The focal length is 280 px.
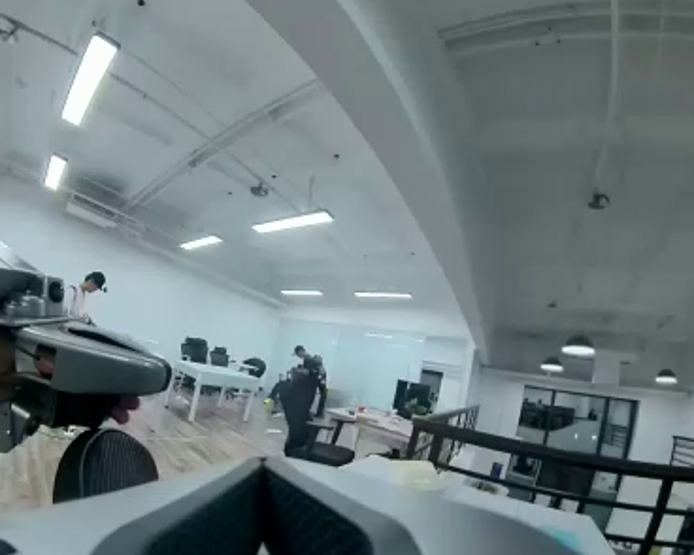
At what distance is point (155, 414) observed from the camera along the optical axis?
9.169 feet

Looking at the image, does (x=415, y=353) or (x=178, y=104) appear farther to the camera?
(x=415, y=353)

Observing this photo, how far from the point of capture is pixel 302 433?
2106mm

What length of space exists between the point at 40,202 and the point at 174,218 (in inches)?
97.80

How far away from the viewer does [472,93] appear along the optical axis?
2.118 m

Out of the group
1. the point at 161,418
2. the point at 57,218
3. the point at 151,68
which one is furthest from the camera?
the point at 57,218

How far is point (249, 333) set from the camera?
20.437ft

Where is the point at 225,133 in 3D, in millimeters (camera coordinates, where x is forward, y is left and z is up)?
(2666, 1169, 1536)

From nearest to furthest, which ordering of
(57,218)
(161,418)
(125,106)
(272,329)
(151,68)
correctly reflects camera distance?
1. (151,68)
2. (125,106)
3. (161,418)
4. (57,218)
5. (272,329)

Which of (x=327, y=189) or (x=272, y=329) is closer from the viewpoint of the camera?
(x=327, y=189)

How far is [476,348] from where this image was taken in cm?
563.8

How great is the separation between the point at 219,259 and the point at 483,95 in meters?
5.358

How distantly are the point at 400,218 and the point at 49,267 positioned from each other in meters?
5.586

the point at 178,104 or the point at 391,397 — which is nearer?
the point at 178,104

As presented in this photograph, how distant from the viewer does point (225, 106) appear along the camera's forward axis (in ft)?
7.949

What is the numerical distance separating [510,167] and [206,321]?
559.2 cm

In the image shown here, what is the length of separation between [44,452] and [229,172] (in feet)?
12.330

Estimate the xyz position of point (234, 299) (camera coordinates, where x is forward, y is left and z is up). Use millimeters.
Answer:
(6064, 2496, -454)

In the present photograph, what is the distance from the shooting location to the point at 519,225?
3.565m

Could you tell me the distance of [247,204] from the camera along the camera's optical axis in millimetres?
4468

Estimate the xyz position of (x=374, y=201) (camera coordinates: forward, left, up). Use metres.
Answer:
(4.062, -0.394, 1.055)

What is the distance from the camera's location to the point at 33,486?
0.697 meters

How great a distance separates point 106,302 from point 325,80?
4969 mm
